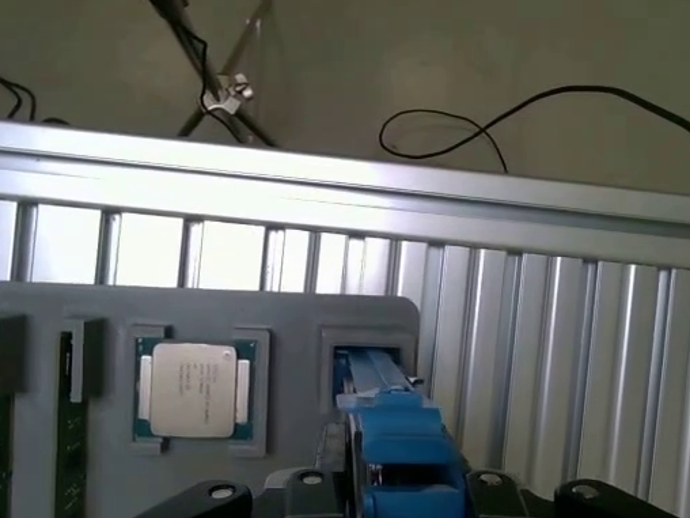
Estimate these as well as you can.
depth at the point at x=22, y=393 (mm) = 232
the point at x=318, y=70 depth (from camera) (mm) = 1105
range to the point at x=247, y=363 (mm) = 237
viewer distance to the point at x=598, y=370 (mm) = 268
estimated depth of the point at x=514, y=424 (mm) = 263
distance from camera to the point at x=353, y=346 (mm) = 244
